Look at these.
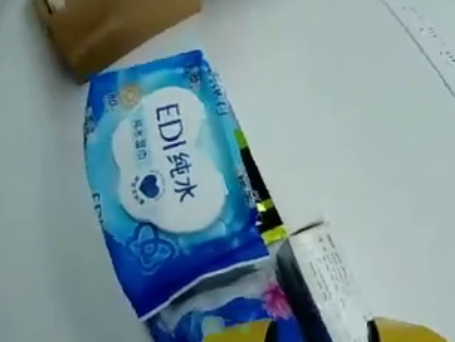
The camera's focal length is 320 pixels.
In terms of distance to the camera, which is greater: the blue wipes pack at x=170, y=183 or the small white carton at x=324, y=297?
The blue wipes pack
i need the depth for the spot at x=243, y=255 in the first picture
19.1 centimeters
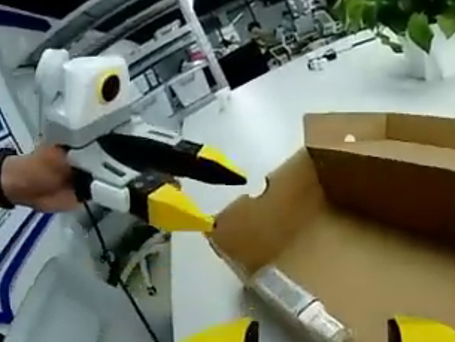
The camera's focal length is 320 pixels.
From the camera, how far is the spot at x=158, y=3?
319.4 centimeters
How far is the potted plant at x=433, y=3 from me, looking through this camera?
43.0 centimeters
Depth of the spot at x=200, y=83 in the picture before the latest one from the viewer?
24.2 centimeters
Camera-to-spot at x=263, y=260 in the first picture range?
19.0 centimeters
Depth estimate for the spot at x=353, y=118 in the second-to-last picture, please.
26.8 centimeters
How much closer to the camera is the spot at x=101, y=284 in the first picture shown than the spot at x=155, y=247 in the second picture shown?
203.2 centimeters
